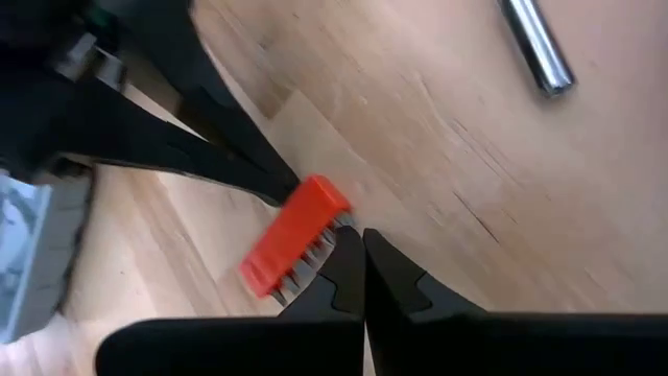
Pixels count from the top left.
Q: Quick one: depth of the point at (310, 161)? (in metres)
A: 0.129 metres
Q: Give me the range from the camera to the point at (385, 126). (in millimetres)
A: 114 millimetres
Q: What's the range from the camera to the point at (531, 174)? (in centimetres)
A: 9.2 centimetres
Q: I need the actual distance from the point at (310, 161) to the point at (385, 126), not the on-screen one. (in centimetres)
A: 3.2 centimetres
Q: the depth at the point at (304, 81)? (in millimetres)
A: 133 millimetres
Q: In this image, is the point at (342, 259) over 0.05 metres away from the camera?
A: Yes
